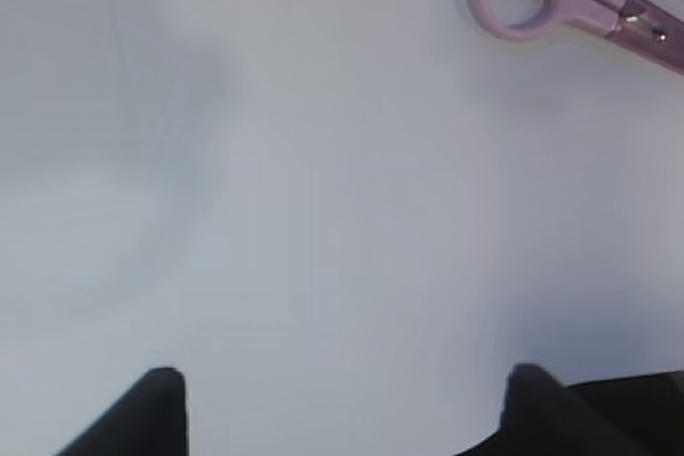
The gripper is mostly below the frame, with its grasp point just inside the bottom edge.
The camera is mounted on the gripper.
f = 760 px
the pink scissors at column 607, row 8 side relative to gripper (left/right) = right
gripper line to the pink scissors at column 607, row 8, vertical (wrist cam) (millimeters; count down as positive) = -47
